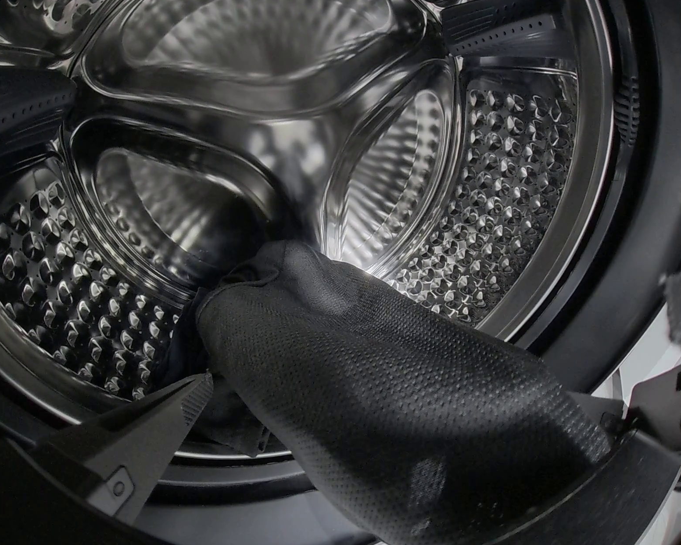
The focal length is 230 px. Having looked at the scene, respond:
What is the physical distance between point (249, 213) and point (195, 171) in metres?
0.075

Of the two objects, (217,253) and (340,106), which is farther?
(217,253)

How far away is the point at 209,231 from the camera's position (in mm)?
242

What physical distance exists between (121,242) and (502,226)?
47.2cm

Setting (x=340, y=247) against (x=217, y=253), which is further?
(x=340, y=247)

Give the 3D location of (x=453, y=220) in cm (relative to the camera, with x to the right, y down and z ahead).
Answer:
(17.5, -7.7, 32.9)

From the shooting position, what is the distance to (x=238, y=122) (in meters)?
0.181

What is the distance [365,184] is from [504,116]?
200mm

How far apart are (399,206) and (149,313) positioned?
373 millimetres

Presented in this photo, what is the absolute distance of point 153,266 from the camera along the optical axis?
0.229 metres

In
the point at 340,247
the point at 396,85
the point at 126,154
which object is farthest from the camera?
the point at 340,247

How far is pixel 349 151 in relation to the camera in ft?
0.776

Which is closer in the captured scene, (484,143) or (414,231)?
(484,143)

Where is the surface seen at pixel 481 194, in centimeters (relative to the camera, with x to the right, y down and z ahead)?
(20.0, -10.6, 28.4)

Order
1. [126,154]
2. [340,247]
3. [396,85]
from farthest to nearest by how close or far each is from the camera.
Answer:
[340,247] → [396,85] → [126,154]

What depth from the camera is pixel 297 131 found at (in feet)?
0.667

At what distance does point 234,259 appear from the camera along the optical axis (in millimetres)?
273

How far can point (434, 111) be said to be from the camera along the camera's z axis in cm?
26.2

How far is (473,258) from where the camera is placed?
293 mm

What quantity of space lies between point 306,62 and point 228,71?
7.6 centimetres

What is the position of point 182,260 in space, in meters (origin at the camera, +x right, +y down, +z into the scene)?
(-0.202, -0.014, 0.251)

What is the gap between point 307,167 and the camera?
0.228 metres

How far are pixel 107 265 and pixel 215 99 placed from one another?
215mm
